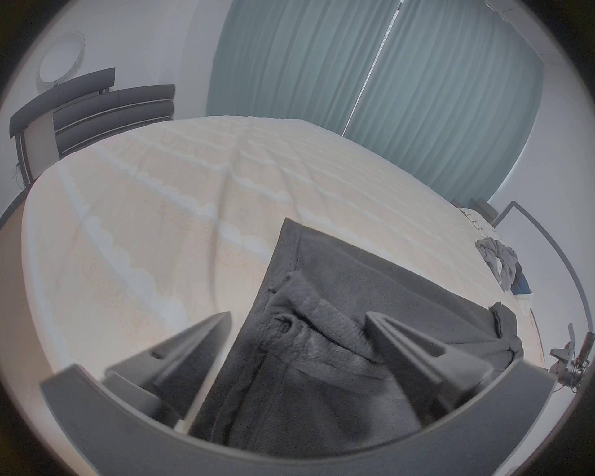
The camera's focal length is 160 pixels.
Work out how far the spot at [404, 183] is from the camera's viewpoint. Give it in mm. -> 571
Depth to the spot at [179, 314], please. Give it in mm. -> 72
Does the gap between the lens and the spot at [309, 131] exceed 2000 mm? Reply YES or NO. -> NO
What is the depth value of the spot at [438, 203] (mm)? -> 625
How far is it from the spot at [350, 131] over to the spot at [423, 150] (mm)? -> 698
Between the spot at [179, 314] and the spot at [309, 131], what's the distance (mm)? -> 805
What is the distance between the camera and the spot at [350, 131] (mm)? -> 1254
